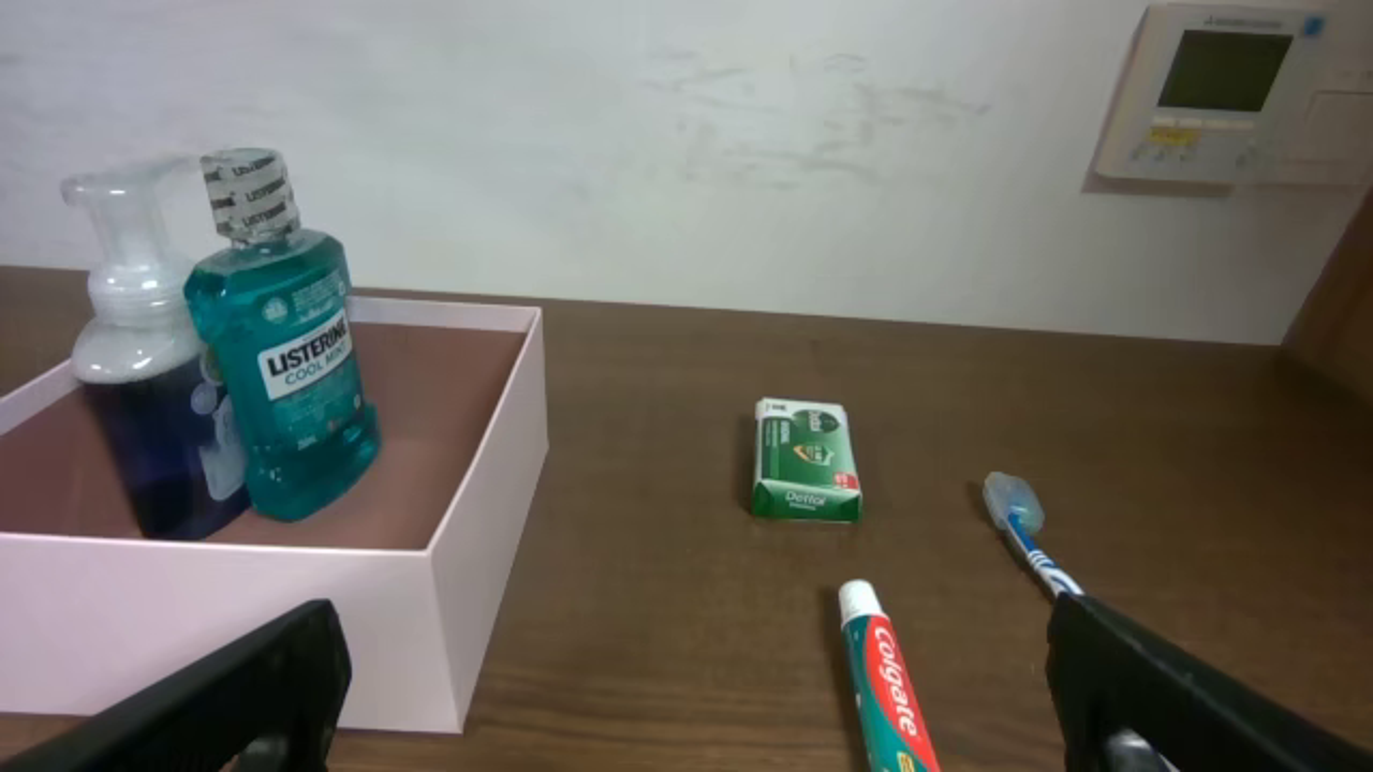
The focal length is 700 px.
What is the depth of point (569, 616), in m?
0.310
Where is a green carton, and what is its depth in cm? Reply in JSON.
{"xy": [807, 490], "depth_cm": 36.5}
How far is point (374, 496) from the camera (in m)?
0.375
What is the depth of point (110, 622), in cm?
22.2
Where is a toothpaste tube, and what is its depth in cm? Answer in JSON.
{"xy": [889, 710], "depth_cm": 25.7}
